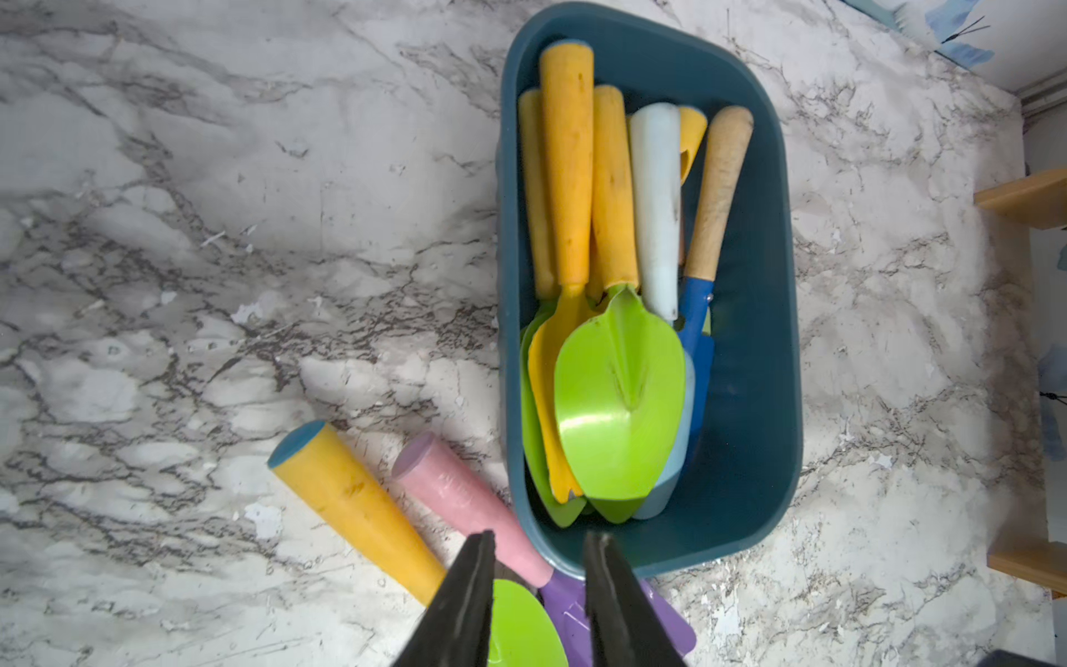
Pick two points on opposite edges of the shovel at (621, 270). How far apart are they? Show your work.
Physical size ≈ 18.2 cm
Edge pixels: (617, 500), (625, 121)
Size in pixels = √((625 − 617)² + (500 − 121)²) = 379 px
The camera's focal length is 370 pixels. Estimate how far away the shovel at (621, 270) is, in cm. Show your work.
Depth = focal length × physical size / size in pixels = 370 × 18.2 / 379 = 17.8 cm
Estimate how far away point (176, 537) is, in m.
0.162
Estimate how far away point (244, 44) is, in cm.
18.1
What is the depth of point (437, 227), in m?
0.207
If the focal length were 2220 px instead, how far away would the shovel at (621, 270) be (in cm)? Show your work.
Depth = focal length × physical size / size in pixels = 2220 × 18.2 / 379 = 106.6 cm
